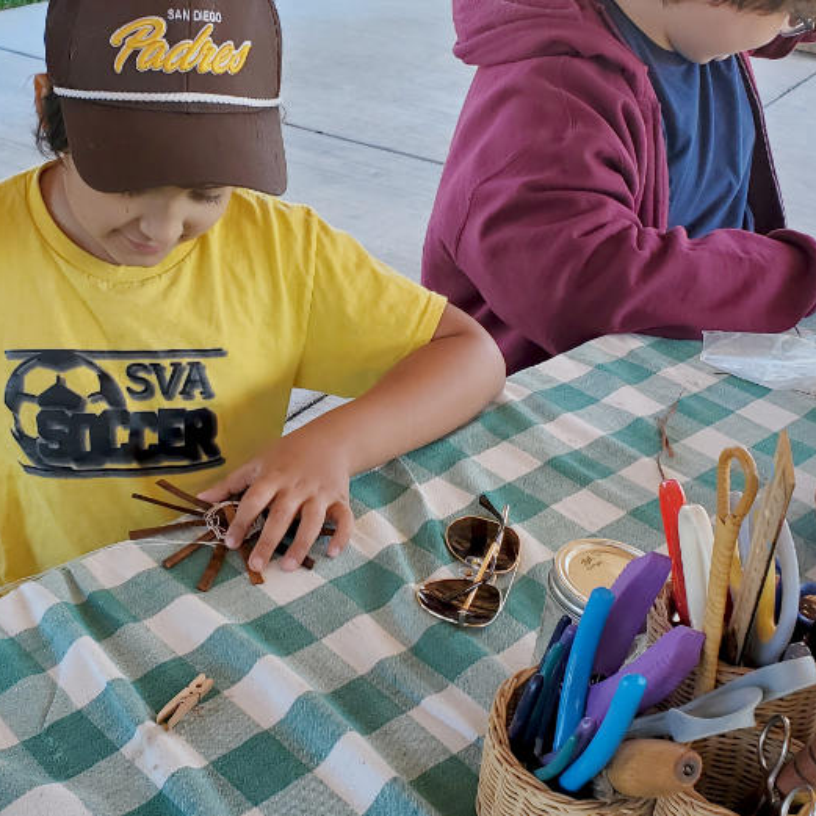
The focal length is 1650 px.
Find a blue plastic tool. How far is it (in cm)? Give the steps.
Position in the image: (581, 664)
Edges: (558, 749), (603, 586)
Size in the image = √((603 - 558)² + (749 - 586)²) = 169 px
Physical size ≈ 10.0 cm
Distance from the camera = focal length × physical size / size in the image = 1650 × 10.0 / 169 = 97.6 cm
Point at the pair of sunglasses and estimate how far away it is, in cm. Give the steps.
Position in the image: (484, 567)
Edges: (450, 622), (505, 508)
Size in the image = √((505 - 450)² + (622 - 508)²) = 127 px
Physical size ≈ 10.1 cm
Distance from the camera = focal length × physical size / size in the image = 1650 × 10.1 / 127 = 131.2 cm
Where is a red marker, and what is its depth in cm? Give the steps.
Position in the image: (671, 531)
Edges: (667, 480), (685, 624)
Size in the image = √((685 - 667)² + (624 - 480)²) = 145 px
Physical size ≈ 9.2 cm
Distance from the camera = focal length × physical size / size in the image = 1650 × 9.2 / 145 = 104.7 cm
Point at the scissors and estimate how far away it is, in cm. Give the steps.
Position in the image: (724, 555)
Edges: (702, 693), (743, 448)
Size in the image = √((743 - 702)² + (693 - 448)²) = 248 px
Physical size ≈ 14.2 cm
Distance from the camera = focal length × physical size / size in the image = 1650 × 14.2 / 248 = 94.5 cm
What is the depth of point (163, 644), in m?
1.219
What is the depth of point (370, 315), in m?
1.597
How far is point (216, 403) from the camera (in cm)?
157.0
